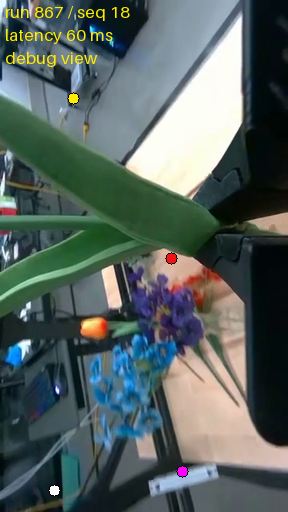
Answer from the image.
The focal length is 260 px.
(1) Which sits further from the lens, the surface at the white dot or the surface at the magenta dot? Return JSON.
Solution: {"value": "surface at the white dot"}
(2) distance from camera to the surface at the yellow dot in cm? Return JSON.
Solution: {"value_cm": 349}
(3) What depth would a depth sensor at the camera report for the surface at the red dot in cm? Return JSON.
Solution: {"value_cm": 71}
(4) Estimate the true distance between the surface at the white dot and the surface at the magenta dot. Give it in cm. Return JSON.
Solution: {"value_cm": 327}
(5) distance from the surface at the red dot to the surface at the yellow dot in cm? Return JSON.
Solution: {"value_cm": 362}
